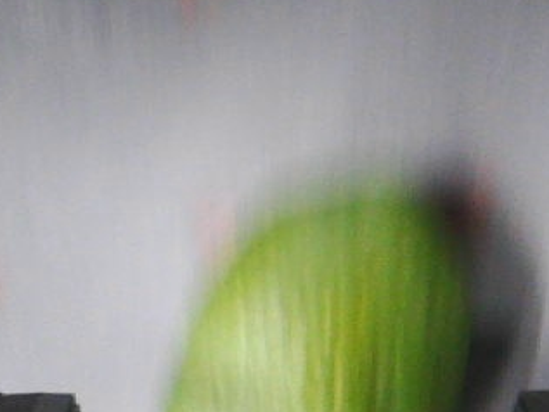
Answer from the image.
If I'm looking through this camera, how far away is point <187, 288>? -> 20.0 cm
Tell me how far into the scene point <7, 87> sits, measured from the camera. -> 22.0 cm
What's the length of the vector from point <104, 381> to point <326, 151>? -> 8.0 cm
How far does point <104, 381> lie from the point of view of this shot? -> 20.9 cm
Which is further off, point <264, 205> or point <342, 378>? -> point <264, 205>
